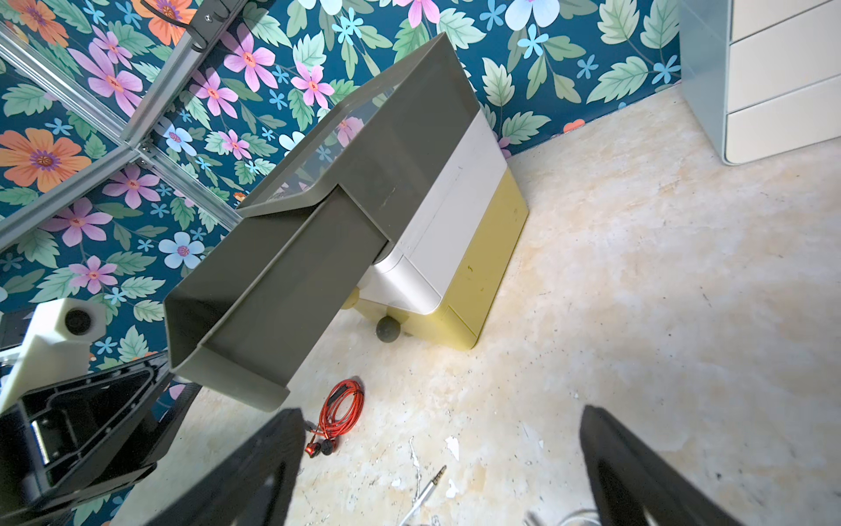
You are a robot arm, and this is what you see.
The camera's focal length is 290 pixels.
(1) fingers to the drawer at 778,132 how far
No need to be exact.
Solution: My estimate: 36 centimetres.
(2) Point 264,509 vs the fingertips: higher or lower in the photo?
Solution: In the photo, point 264,509 appears lower than the fingertips.
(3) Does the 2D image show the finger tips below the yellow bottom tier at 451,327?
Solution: Yes.
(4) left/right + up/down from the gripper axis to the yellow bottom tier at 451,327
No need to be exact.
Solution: Shift 1 centimetre to the right and 10 centimetres down.
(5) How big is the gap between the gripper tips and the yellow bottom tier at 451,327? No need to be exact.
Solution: It's 19 centimetres.
